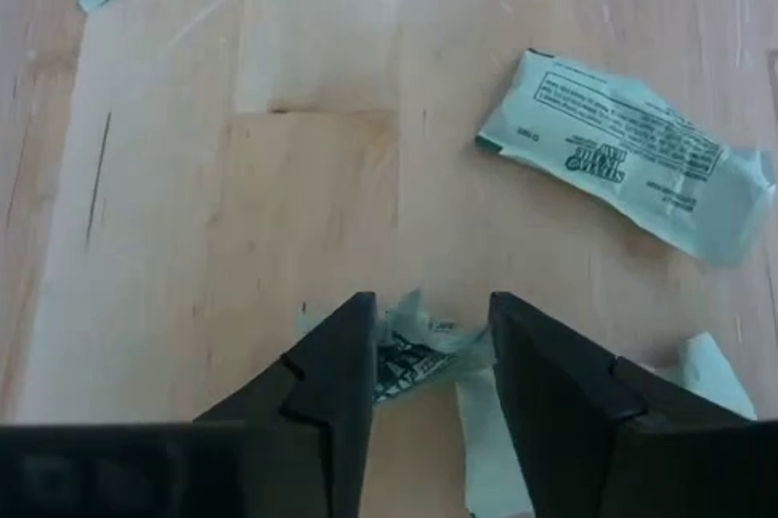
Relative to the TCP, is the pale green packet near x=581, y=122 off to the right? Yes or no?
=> Yes.
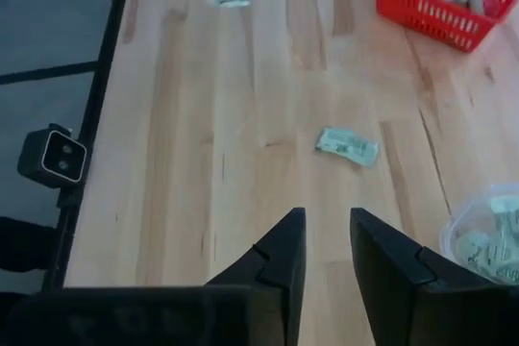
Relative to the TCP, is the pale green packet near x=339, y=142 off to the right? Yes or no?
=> Yes.
